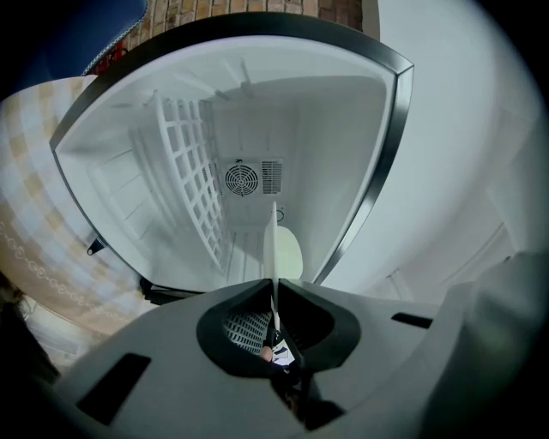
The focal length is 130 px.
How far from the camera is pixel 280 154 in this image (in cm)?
27.5

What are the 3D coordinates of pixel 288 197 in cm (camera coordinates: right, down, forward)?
(3.8, -5.5, 34.9)

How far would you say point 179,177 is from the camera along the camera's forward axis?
0.131 meters

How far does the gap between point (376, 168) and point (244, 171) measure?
262 millimetres

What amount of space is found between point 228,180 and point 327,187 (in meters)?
0.230

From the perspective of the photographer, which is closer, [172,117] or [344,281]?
[172,117]

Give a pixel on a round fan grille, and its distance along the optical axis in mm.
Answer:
(242, 178), 301 mm

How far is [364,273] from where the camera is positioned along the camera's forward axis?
43.09 inches

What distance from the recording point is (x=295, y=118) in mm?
226

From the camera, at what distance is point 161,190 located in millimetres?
296

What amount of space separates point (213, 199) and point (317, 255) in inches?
8.95

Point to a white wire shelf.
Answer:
(192, 162)

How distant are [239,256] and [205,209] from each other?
174mm

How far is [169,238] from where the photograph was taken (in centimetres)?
34.6

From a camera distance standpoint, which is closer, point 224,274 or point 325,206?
point 325,206

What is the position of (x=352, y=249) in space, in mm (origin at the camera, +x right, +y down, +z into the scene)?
(504, 209, 751)

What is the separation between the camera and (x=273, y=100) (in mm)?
200

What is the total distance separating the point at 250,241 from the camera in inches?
14.83

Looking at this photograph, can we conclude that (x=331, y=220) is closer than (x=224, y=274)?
Yes
